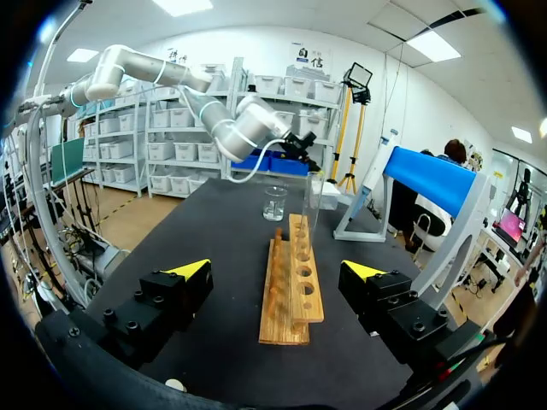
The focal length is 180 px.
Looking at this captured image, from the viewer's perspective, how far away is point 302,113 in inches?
66.84

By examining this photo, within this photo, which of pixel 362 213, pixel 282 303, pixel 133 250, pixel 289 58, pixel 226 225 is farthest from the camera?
pixel 289 58

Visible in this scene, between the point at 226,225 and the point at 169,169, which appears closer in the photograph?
the point at 226,225

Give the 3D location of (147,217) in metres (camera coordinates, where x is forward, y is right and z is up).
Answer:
(1.682, -1.492, -0.198)

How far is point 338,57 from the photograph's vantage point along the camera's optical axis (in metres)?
1.83

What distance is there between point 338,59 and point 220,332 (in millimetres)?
2866

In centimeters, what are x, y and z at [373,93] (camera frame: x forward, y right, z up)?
(199.7, 137.9, 153.6)

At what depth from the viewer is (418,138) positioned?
7.207 feet

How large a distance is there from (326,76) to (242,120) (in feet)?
7.22

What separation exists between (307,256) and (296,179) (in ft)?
6.82

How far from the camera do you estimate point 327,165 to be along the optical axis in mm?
2278

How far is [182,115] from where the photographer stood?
1.74m

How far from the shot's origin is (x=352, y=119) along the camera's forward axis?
7.059 feet

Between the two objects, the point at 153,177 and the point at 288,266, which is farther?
the point at 153,177

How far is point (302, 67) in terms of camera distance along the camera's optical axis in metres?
1.92

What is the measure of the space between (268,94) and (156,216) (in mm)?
1821

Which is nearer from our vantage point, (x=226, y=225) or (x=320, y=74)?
(x=226, y=225)

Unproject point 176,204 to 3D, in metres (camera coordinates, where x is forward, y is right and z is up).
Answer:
(2.048, -1.282, -0.055)

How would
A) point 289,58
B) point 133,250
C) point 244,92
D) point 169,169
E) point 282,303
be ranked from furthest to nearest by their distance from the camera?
point 169,169, point 289,58, point 244,92, point 133,250, point 282,303

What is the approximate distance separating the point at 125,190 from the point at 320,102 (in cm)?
312.8

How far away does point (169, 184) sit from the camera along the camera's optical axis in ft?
6.76

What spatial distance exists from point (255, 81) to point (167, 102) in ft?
4.88

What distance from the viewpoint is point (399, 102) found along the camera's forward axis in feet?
6.60
